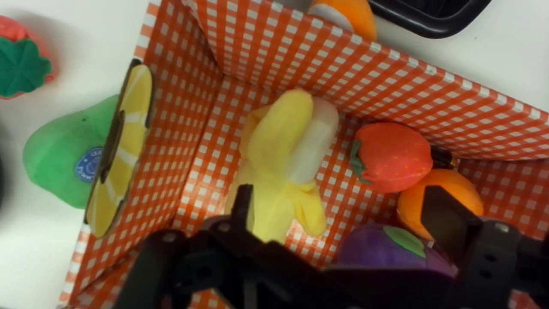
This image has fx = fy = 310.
- the orange-and-white checked box @ column 180, row 107 distance to camera: 19.7cm
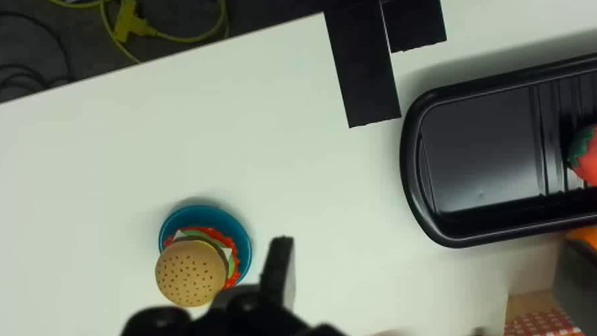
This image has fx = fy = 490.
- the white table @ column 74, row 184 distance to camera: 52.6cm
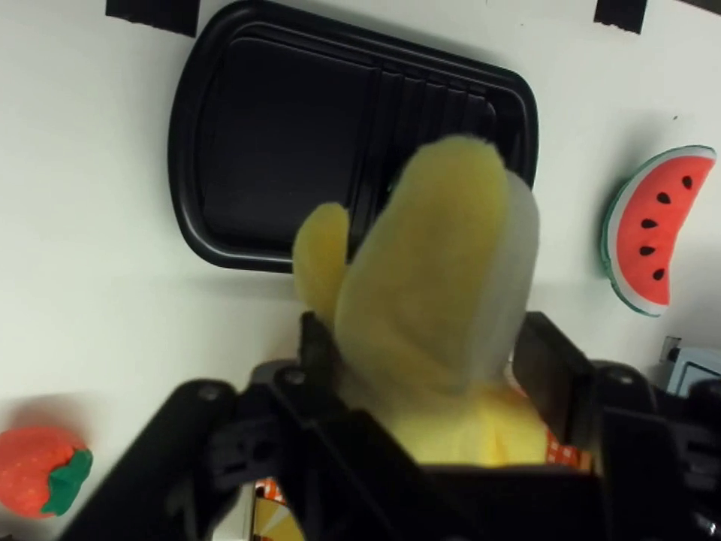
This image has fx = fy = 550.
- the banana @ column 447, row 248 distance to camera: 14.5cm
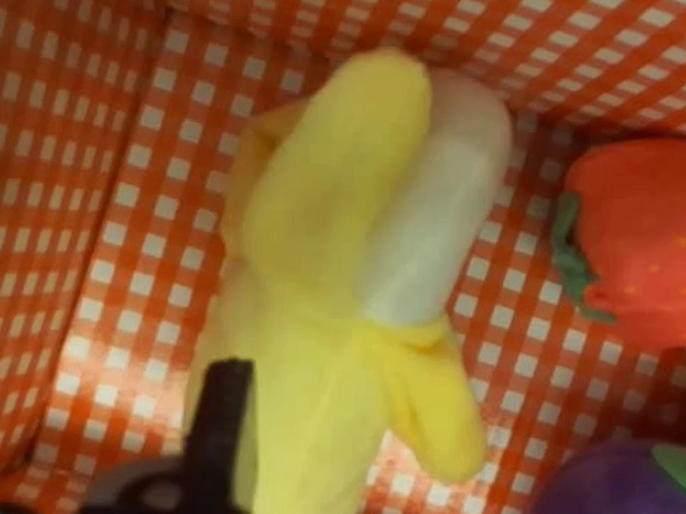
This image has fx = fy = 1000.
- the half-peeled toy banana @ column 306, row 325 distance to camera: 20.7cm
